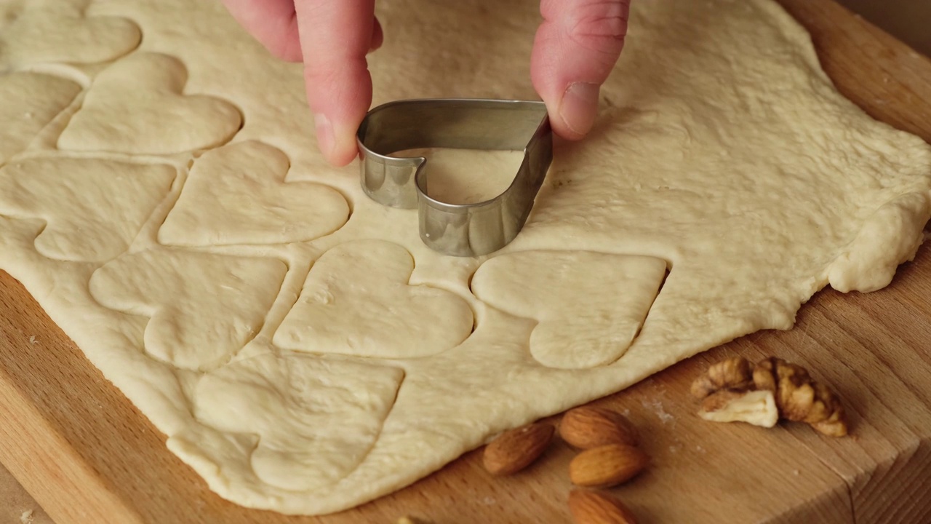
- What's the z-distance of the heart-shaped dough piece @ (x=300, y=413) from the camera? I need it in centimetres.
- 32.7 centimetres or so.
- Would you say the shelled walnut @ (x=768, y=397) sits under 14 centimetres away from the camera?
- Nope.
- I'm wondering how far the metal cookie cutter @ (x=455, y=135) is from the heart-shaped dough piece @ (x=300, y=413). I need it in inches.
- Roughly 4.0 inches.
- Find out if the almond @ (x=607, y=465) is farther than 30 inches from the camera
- Nope.
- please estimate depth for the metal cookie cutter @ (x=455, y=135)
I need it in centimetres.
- Maybe 38.9 centimetres.
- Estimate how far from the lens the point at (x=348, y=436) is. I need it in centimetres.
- About 32.3 centimetres from the camera.
